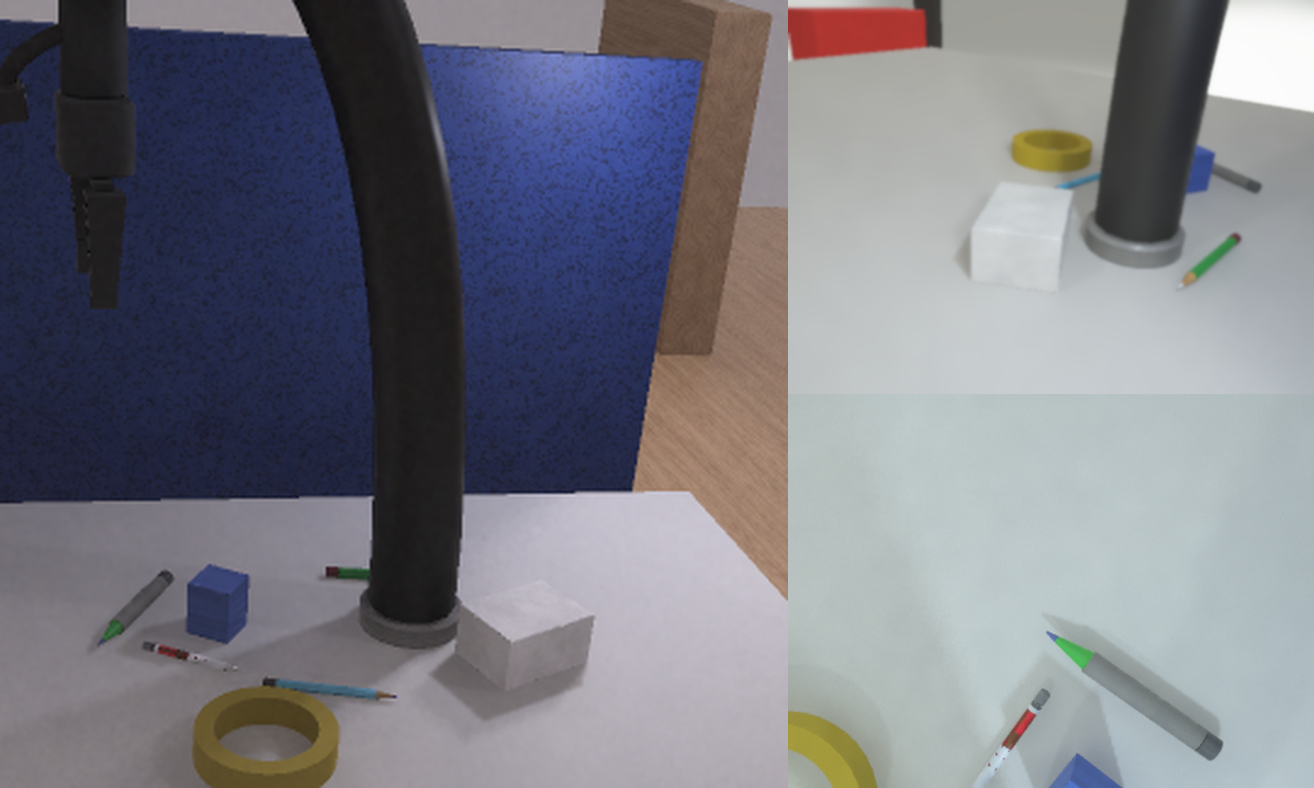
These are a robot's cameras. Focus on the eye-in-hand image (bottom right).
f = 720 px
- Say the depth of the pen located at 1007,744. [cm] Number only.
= 42.5
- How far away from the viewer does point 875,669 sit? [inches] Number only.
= 17.2
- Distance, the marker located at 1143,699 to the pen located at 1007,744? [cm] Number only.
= 8.5
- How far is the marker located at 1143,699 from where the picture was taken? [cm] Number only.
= 40.7
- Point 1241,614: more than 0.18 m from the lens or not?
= Yes
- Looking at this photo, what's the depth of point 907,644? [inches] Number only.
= 17.1
